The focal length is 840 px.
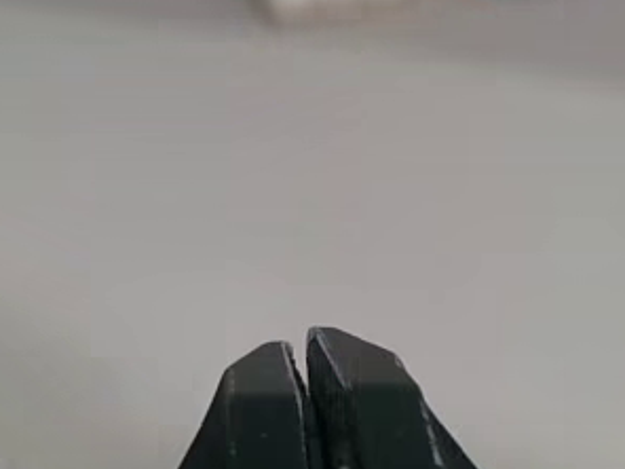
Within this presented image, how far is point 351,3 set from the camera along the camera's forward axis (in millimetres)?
491

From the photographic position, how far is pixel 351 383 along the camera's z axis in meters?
0.08

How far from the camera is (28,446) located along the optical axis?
0.645 feet

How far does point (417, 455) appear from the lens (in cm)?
6.8

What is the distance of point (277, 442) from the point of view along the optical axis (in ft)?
0.23

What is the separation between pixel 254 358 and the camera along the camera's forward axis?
0.290 ft

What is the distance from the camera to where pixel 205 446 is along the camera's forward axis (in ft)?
0.24
